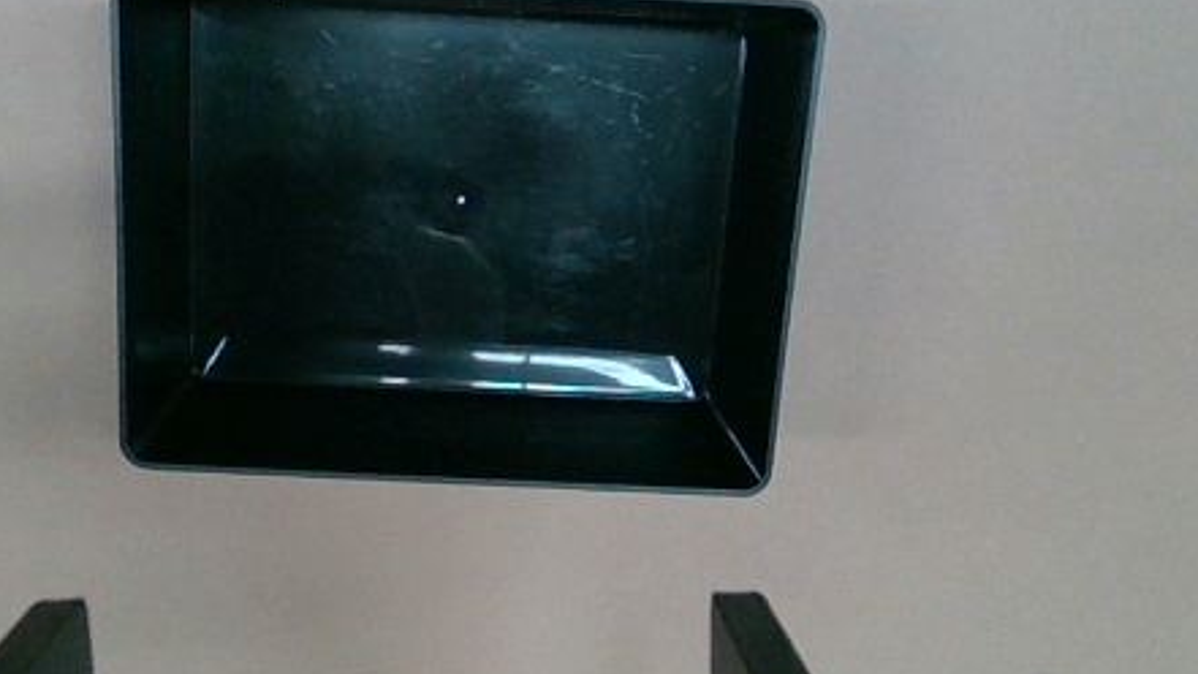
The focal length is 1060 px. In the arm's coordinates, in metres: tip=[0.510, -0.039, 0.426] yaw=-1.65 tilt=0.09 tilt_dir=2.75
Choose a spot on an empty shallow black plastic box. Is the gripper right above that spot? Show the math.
Empty shallow black plastic box: pixel (457, 229)
Where the gripper would land: (465, 181)
Error right in the image ≈ -0.005 m
Error up in the image ≈ -0.027 m
Image right, in the arm's axes = (cos(yaw), sin(yaw)) = (cos(-1.65), sin(-1.65)) = (-0.079, -0.997)
Image up, in the arm's axes = (-sin(yaw), cos(yaw)) = (0.997, -0.079)
Move = error right · image right + error up · image up = -0.005 · (-0.079, -0.997) + (-0.027) · (0.997, -0.079) = (-0.027, 0.007) m
Target = tip + move = (0.510, -0.039) + (-0.027, 0.007) = (0.483, -0.032) m
Distance to move = √((-0.027)² + 0.007²) = 0.028 m
Lined up (within 0.02 m)? 0.028 ≥ 0.02, so no
